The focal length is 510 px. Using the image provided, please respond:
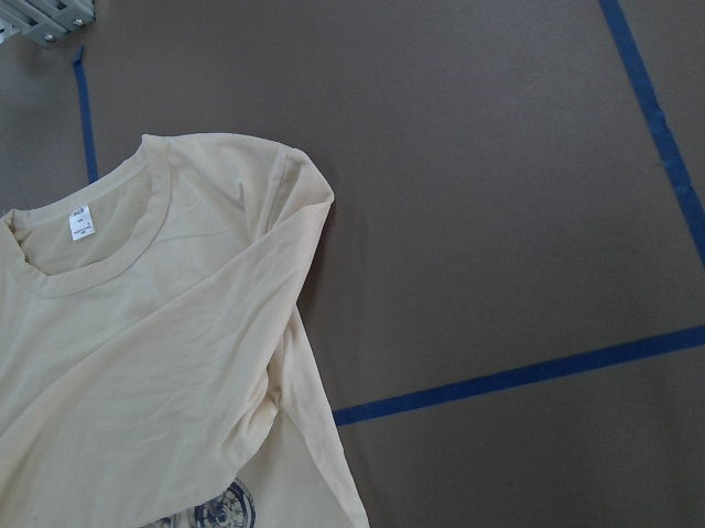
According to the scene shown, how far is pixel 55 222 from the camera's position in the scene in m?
0.43

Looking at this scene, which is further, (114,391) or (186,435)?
(114,391)

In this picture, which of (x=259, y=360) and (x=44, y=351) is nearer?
(x=259, y=360)

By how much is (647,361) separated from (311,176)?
231 mm

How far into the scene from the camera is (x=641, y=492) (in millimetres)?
267

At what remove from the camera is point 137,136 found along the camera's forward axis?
1.369 ft

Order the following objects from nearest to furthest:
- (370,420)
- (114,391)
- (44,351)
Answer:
1. (370,420)
2. (114,391)
3. (44,351)

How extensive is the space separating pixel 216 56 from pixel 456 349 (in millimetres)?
291

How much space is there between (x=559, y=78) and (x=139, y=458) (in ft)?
1.24

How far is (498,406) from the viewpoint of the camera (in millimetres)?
296

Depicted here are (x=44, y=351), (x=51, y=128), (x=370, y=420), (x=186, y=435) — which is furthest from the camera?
(x=51, y=128)

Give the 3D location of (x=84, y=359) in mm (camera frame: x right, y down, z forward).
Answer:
(-209, 75, 395)

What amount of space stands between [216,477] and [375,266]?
168 millimetres

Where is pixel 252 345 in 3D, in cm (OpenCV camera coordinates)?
(-6.3, 5.2, 31.8)

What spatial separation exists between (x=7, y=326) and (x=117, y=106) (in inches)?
8.20

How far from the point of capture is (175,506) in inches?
13.53

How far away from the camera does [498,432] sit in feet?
0.96

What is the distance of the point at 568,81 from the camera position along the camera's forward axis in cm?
31.3

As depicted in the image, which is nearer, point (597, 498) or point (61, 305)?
point (597, 498)

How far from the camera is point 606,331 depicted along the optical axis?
0.934 feet

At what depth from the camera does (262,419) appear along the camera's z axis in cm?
30.9

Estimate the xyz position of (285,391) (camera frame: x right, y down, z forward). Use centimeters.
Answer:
(-4.3, 8.1, 32.0)

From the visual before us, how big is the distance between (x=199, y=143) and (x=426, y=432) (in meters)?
0.26
